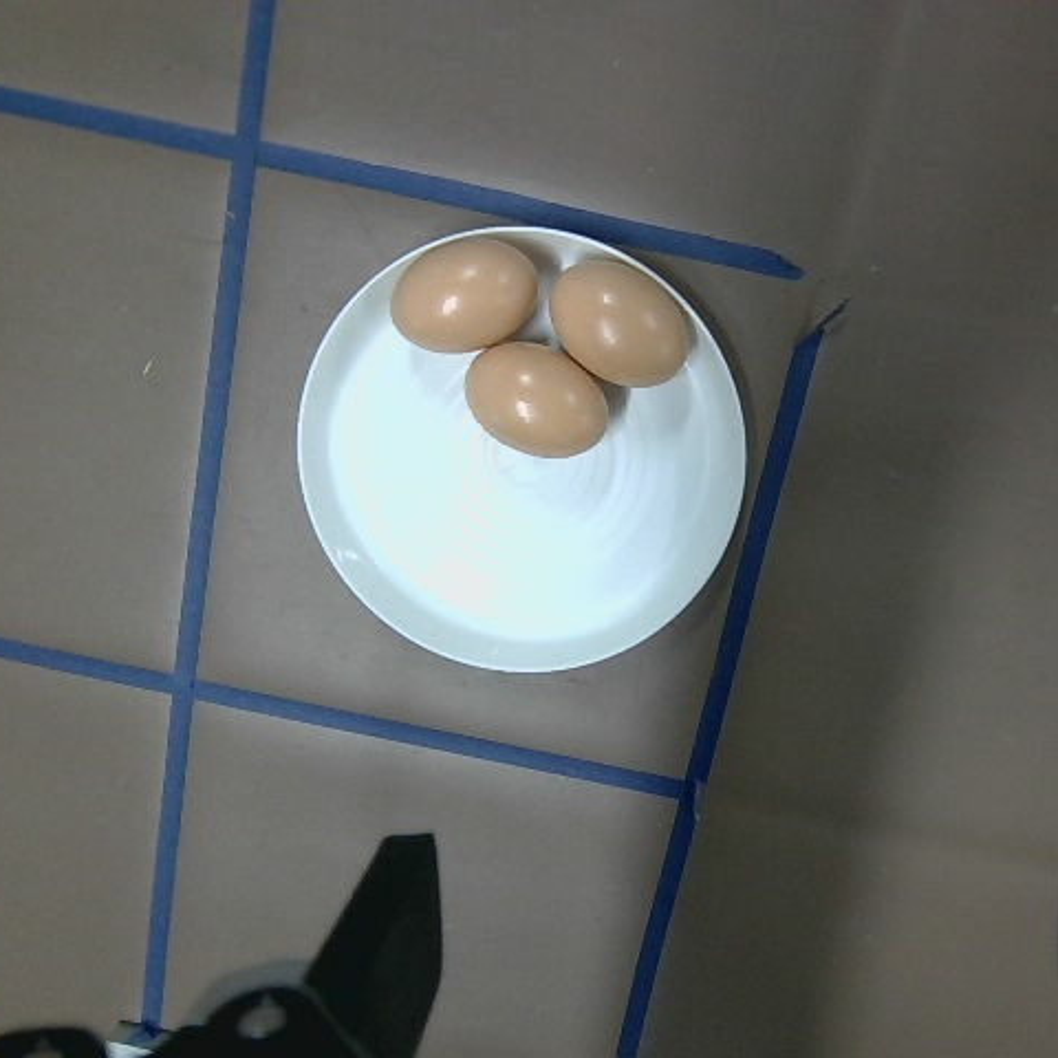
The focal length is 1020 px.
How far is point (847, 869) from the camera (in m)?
0.469
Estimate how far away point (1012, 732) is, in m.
0.449
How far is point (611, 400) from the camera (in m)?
0.417
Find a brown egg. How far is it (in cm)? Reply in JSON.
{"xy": [534, 397], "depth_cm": 38.4}
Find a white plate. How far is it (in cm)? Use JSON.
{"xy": [499, 556], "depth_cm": 43.5}
